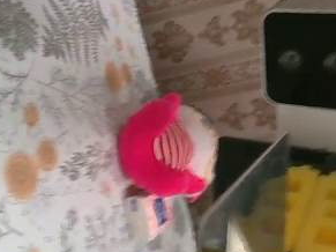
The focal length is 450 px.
> is point column 306, row 176 behind the pink toy at column 164, row 145 depth-wise
(1) Yes (2) No
2
> is point column 17, row 97 behind point column 119, row 36 depth-wise
(1) No (2) Yes
1
> is point column 213, row 62 behind point column 108, row 215 depth-wise
(1) No (2) Yes
2
> is point column 187, row 202 behind point column 65, row 237 depth-wise
(1) No (2) Yes
2
> I'd like to know the distance between the pink toy at column 164, row 145 and point column 108, row 215.
(1) 0.103 meters (2) 0.068 meters
1
> What's the as-the-crow-flies distance from point column 119, row 36 to point column 17, row 97?
(1) 0.240 meters (2) 0.381 meters
1
